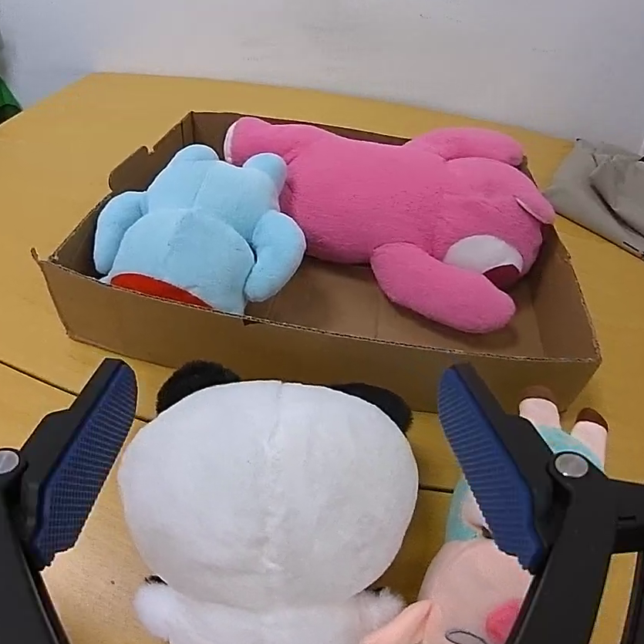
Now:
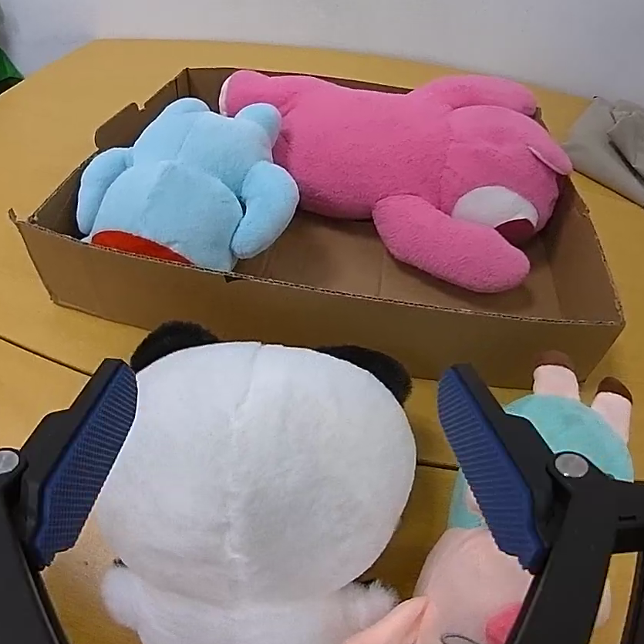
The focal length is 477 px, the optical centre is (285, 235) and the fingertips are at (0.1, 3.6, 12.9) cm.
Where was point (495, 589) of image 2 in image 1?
[495, 589]
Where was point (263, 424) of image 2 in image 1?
[293, 452]
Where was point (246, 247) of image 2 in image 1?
[258, 292]
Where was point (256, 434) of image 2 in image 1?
[288, 461]
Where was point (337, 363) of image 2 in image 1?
[350, 399]
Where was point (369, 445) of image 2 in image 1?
[381, 469]
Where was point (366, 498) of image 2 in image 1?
[380, 514]
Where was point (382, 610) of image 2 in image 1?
[391, 613]
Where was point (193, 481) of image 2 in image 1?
[235, 502]
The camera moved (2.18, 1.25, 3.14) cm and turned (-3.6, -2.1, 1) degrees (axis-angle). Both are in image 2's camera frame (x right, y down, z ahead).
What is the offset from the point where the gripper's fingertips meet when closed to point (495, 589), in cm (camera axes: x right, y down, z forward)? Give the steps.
In image 1: (495, 589)
Lens distortion: too large to triangulate
Estimated depth ≈ 13.9 cm
Right of the camera ≈ 8.5 cm
Down from the camera ≈ 14.4 cm
Offset = (right, down, depth) - fingertips = (8.5, 14.4, 13.9) - (0.1, 3.6, 12.9) = (8.4, 10.8, 1.0) cm
Between the fingers? no
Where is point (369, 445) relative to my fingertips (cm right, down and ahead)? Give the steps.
In image 1: (381, 469)
Lens distortion: too large to triangulate
Estimated depth ≈ 18.0 cm
Right of the camera ≈ 3.4 cm
Down from the camera ≈ 8.6 cm
Offset = (right, down, depth) - fingertips = (3.4, 8.6, 18.0) - (0.1, 3.6, 12.9) = (3.3, 5.0, 5.1) cm
Between the fingers? no
